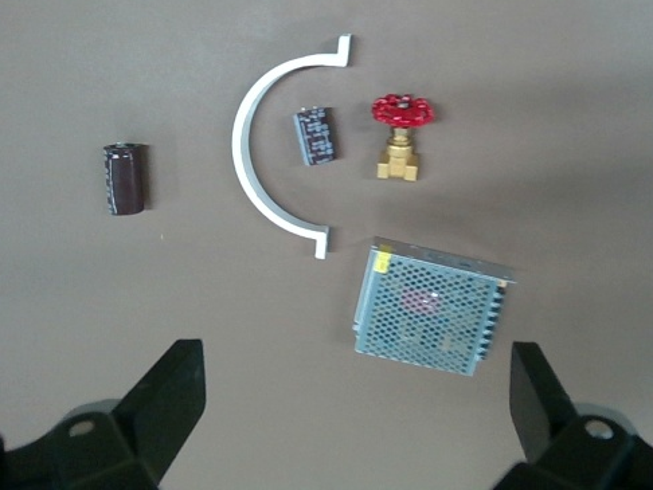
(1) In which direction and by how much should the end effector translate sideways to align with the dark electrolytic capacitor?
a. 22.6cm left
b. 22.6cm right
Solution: a
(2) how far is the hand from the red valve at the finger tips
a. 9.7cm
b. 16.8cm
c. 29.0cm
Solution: c
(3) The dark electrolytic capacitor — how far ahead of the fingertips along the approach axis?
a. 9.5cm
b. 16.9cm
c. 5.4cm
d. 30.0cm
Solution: d
